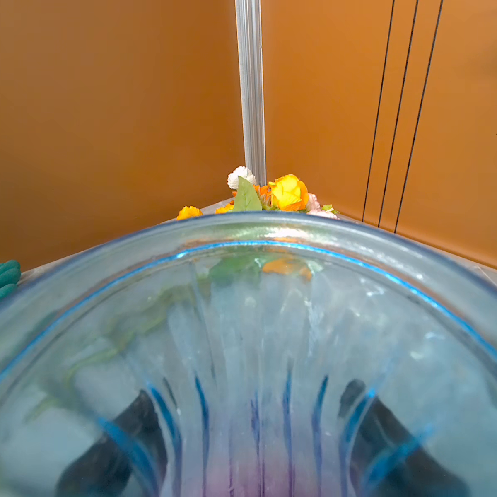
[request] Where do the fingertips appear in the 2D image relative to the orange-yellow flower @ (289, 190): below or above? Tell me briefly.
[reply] In the 2D image, the fingertips are below the orange-yellow flower @ (289, 190).
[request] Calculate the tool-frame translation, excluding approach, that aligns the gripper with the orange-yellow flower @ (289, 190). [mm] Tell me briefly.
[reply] Move 49 millimetres right and 46 millimetres down.
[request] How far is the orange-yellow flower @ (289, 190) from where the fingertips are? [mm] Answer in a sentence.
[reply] From the fingertips, the distance to the orange-yellow flower @ (289, 190) comes to 391 millimetres.
